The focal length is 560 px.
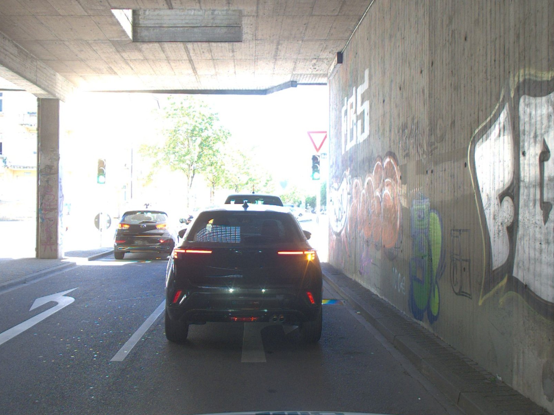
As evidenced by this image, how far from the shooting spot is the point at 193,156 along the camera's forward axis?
52.4 m

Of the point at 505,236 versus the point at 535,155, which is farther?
the point at 505,236

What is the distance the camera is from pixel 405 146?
7.90 m

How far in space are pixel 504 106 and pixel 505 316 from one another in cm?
175

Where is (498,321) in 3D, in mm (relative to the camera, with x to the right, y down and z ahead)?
(1966, 964, 4996)

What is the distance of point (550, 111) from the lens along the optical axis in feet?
13.6

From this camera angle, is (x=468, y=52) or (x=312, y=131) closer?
(x=468, y=52)

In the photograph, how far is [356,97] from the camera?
11.4m

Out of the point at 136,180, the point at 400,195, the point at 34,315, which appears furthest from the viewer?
the point at 136,180

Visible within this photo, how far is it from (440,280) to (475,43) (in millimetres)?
2544

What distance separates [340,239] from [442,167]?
22.9ft

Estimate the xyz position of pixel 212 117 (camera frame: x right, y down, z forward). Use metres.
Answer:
(-6.43, -8.58, 55.77)

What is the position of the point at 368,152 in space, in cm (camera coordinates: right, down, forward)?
(168, -97, 1032)

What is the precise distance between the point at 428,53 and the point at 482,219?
2468 millimetres

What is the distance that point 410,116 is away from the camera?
7.63 metres

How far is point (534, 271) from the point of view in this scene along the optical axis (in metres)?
4.38

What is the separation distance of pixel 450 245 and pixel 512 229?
1.38 meters

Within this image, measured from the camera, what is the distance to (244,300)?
575 cm

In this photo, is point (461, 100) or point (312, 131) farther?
point (312, 131)

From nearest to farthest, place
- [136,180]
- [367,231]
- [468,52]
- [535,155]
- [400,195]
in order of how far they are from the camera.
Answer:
[535,155]
[468,52]
[400,195]
[367,231]
[136,180]

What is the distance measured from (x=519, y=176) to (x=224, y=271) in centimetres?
296

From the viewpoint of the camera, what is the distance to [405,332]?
6682 millimetres

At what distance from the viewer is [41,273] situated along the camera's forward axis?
1177 cm
